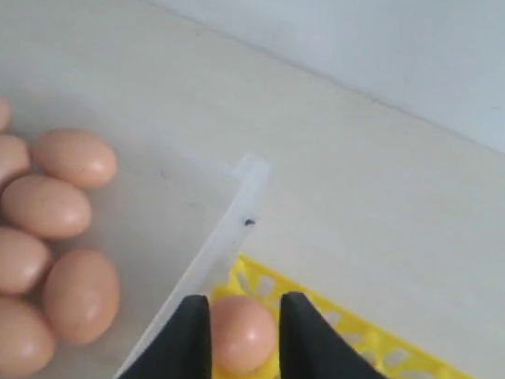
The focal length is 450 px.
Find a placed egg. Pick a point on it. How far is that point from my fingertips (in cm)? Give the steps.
Where the fingertips would meet: pixel (243, 329), depth ≈ 12.0 cm
Placed egg: pixel (241, 332), depth ≈ 23.7 cm
Forward = object depth − fingertip depth = 23.7 − 12.0 = 11.7 cm
Right of the fingertips ≈ 0.1 cm
Down from the fingertips ≈ 3.4 cm
Distance = √(forward² + right² + down²) = √(11.7² + 0.1² + 3.4²) = 12.2 cm
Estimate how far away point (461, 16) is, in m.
0.33
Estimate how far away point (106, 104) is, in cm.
38.8
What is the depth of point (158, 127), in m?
0.38
